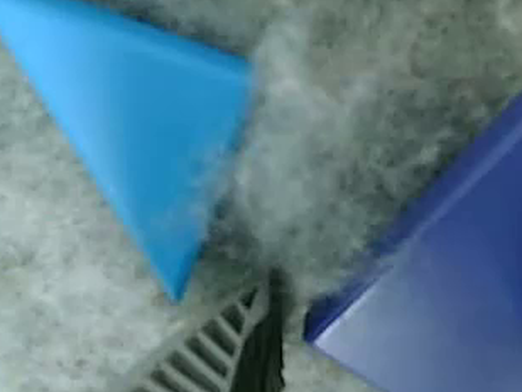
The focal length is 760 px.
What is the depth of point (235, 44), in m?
0.10
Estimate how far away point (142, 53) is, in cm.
8.7
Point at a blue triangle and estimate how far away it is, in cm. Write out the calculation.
Pixel: (151, 103)
Edges: (69, 140), (210, 48)
Apparent size = sqrt((210 - 69)^2 + (140 - 48)^2) = 168 px
True size ≈ 2.0 cm
Distance from the camera = focal length * true size / apparent size = 760 * 2.0 / 168 = 9.0 cm
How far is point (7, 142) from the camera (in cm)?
9.9
